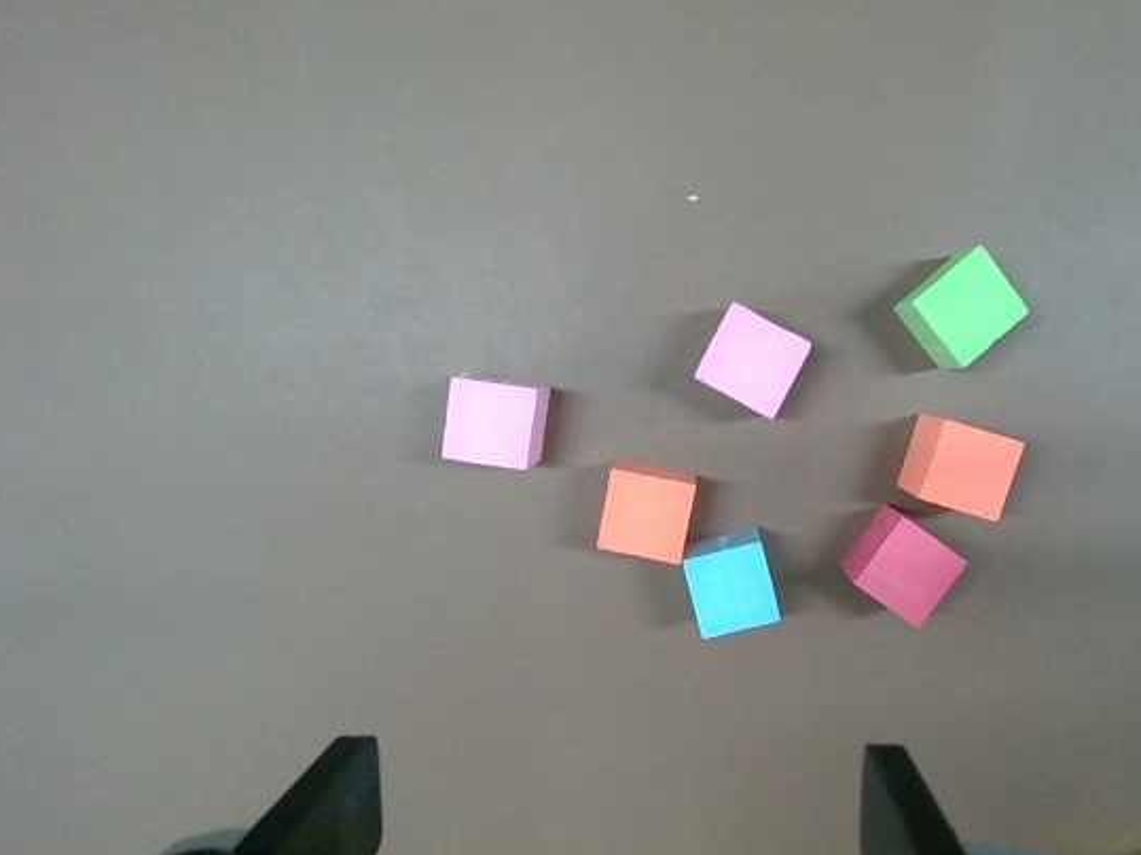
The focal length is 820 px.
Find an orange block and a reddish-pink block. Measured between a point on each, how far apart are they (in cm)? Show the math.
Orange block: at (960, 466), depth ~ 57.8 cm
Reddish-pink block: at (900, 564), depth ~ 59.0 cm
Gap in the image plane ~ 8.0 cm
Depth gap = 59.0 - 57.8 = 1.2 cm
Total distance = sqrt(gap in the image plane**2 + depth gap**2) = sqrt(8.0**2 + 1.2**2) = 8.1 cm
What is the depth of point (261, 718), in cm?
67.8
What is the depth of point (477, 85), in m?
0.612
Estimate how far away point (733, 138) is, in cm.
61.2
